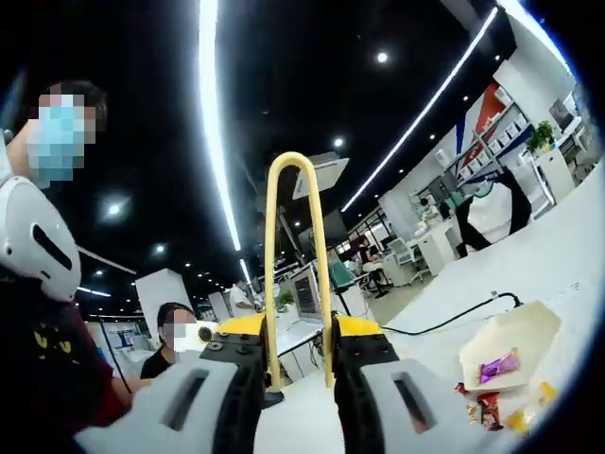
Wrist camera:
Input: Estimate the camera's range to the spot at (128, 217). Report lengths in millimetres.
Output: around 2370 mm
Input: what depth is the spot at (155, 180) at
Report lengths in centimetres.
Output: around 215.3 cm
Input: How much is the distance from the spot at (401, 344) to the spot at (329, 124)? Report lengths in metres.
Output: around 2.967 m
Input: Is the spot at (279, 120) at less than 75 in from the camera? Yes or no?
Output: no
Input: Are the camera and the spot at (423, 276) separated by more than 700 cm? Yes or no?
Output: no
